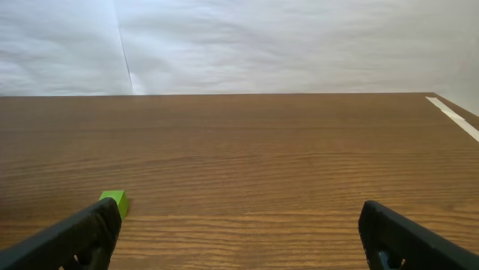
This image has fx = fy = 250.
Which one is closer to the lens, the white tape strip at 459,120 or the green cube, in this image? the green cube
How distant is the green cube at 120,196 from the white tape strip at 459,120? 66.9 cm
